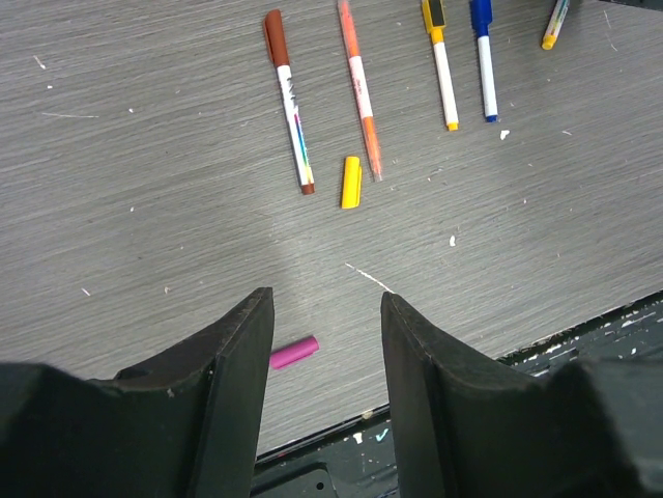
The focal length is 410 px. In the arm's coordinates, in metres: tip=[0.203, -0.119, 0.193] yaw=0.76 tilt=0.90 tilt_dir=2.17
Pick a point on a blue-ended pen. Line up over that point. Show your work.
Blue-ended pen: at (484, 16)
Going straight down, the gripper lands at: (283, 272)
Offset right in the picture ≈ 0.164 m
Offset up in the picture ≈ 0.216 m
Picture right, in the arm's axes = (cos(yaw), sin(yaw)) = (cos(0.76), sin(0.76)) = (0.725, 0.689)
Picture up, in the arm's axes = (-sin(yaw), cos(yaw)) = (-0.689, 0.725)
Move = offset right × picture right + offset up × picture up = 0.164 × (0.725, 0.689) + 0.216 × (-0.689, 0.725) = (-0.030, 0.270) m
Target = tip + move = (0.203, -0.119) + (-0.030, 0.270) = (0.173, 0.151) m
Distance to move = √((-0.030)² + 0.270²) = 0.272 m
Lined up already (within 0.02 m)? 0.272 ≥ 0.02, so no
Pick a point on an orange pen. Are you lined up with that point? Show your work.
Orange pen: at (359, 85)
Going straight down, the gripper lands at: (283, 272)
Offset right in the picture ≈ 0.058 m
Offset up in the picture ≈ 0.149 m
Picture right, in the arm's axes = (cos(yaw), sin(yaw)) = (cos(0.76), sin(0.76)) = (0.725, 0.689)
Picture up, in the arm's axes = (-sin(yaw), cos(yaw)) = (-0.689, 0.725)
Move = offset right × picture right + offset up × picture up = 0.058 × (0.725, 0.689) + 0.149 × (-0.689, 0.725) = (-0.061, 0.148) m
Target = tip + move = (0.203, -0.119) + (-0.061, 0.148) = (0.142, 0.029) m
Distance to move = √((-0.061)² + 0.148²) = 0.160 m
Lined up (within 0.02 m)? 0.160 ≥ 0.02, so no
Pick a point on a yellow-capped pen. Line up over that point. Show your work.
Yellow-capped pen: at (436, 28)
Going straight down, the gripper lands at: (283, 272)
Offset right in the picture ≈ 0.123 m
Offset up in the picture ≈ 0.202 m
Picture right, in the arm's axes = (cos(yaw), sin(yaw)) = (cos(0.76), sin(0.76)) = (0.725, 0.689)
Picture up, in the arm's axes = (-sin(yaw), cos(yaw)) = (-0.689, 0.725)
Move = offset right × picture right + offset up × picture up = 0.123 × (0.725, 0.689) + 0.202 × (-0.689, 0.725) = (-0.050, 0.231) m
Target = tip + move = (0.203, -0.119) + (-0.050, 0.231) = (0.153, 0.112) m
Distance to move = √((-0.050)² + 0.231²) = 0.236 m
Lined up already (within 0.02 m)? 0.236 ≥ 0.02, so no
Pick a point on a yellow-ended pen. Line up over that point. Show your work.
Yellow-ended pen: at (557, 16)
Going straight down, the gripper lands at: (283, 272)
Offset right in the picture ≈ 0.243 m
Offset up in the picture ≈ 0.231 m
Picture right, in the arm's axes = (cos(yaw), sin(yaw)) = (cos(0.76), sin(0.76)) = (0.725, 0.689)
Picture up, in the arm's axes = (-sin(yaw), cos(yaw)) = (-0.689, 0.725)
Move = offset right × picture right + offset up × picture up = 0.243 × (0.725, 0.689) + 0.231 × (-0.689, 0.725) = (0.017, 0.335) m
Target = tip + move = (0.203, -0.119) + (0.017, 0.335) = (0.220, 0.216) m
Distance to move = √(0.017² + 0.335²) = 0.335 m
Lined up already (within 0.02 m)? 0.335 ≥ 0.02, so no
